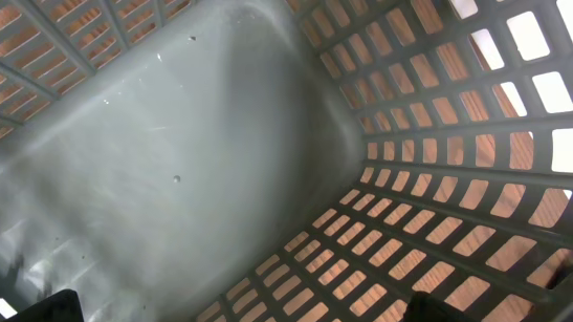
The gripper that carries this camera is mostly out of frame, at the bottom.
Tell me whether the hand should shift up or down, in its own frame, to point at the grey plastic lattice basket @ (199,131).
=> You'd move down.
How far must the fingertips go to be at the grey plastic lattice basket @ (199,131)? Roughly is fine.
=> Close to 25 cm.
